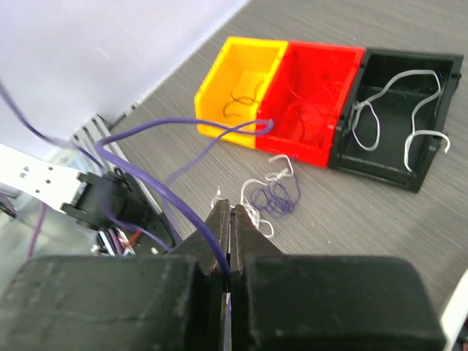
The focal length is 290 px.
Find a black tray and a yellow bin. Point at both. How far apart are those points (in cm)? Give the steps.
Black tray: pixel (395, 126), depth: about 43.0 cm
Yellow bin: pixel (229, 95), depth: about 55.8 cm
Gap across the image: about 26.6 cm
Depth gap = 55.8 - 43.0 = 12.8 cm
Total distance = sqrt(gap across the image^2 + depth gap^2) = sqrt(26.6^2 + 12.8^2) = 29.5 cm
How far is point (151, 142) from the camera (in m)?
0.60
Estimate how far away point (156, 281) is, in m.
0.03
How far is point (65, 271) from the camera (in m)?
0.03
